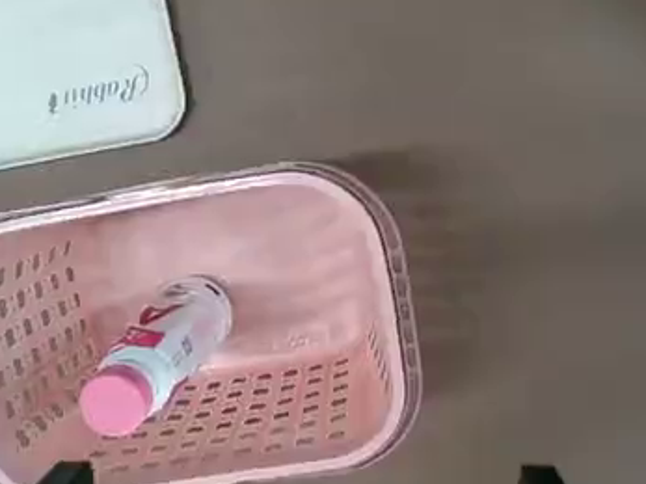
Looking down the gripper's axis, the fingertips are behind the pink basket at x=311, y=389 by 393 millimeters.
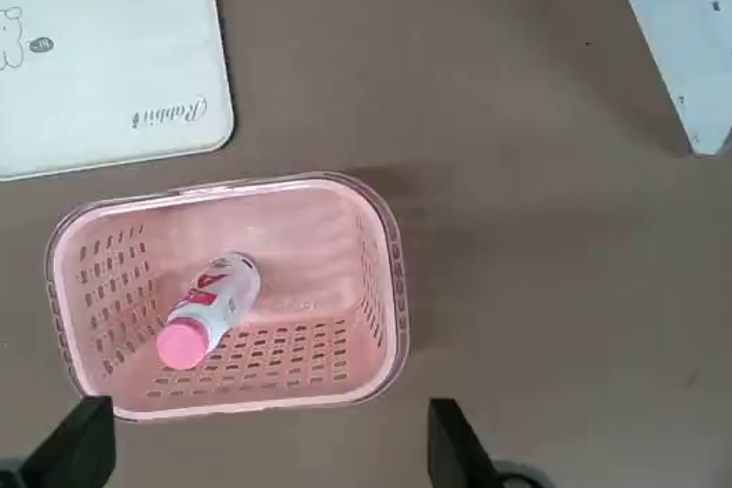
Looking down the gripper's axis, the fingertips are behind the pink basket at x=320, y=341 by 392 millimeters.
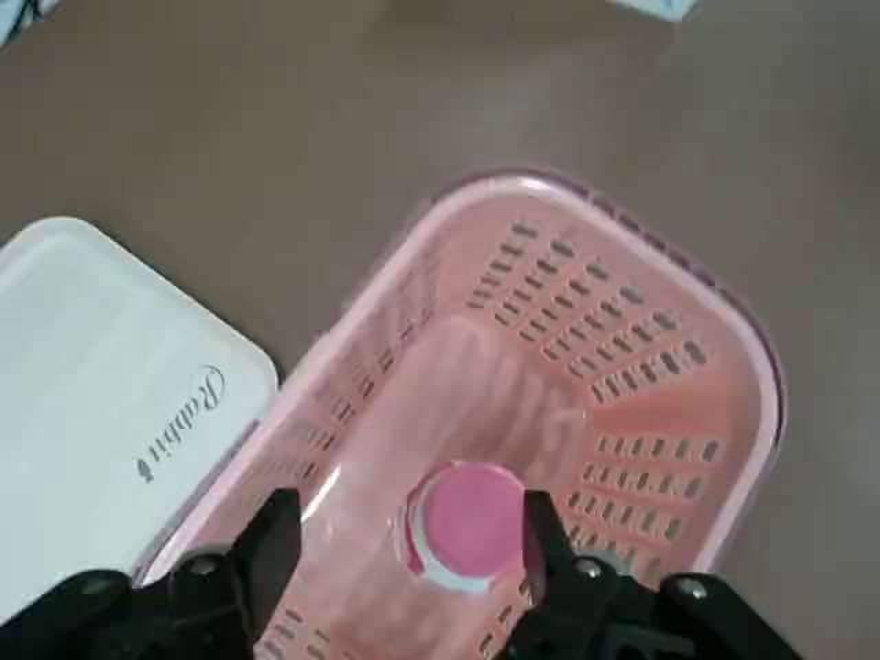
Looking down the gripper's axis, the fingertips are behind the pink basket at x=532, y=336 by 231 millimeters.
